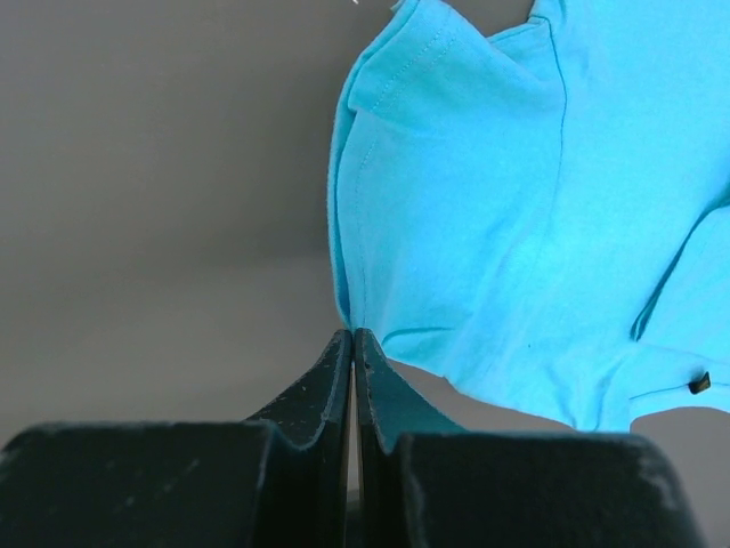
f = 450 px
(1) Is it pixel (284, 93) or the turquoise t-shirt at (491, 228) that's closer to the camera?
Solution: pixel (284, 93)
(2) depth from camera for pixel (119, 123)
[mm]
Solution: 168 millimeters
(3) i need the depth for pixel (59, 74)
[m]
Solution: 0.156 meters
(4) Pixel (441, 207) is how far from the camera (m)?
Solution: 0.211 meters
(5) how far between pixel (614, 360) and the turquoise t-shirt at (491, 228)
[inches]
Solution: 6.0 inches
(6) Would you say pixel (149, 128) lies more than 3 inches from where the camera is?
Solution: yes
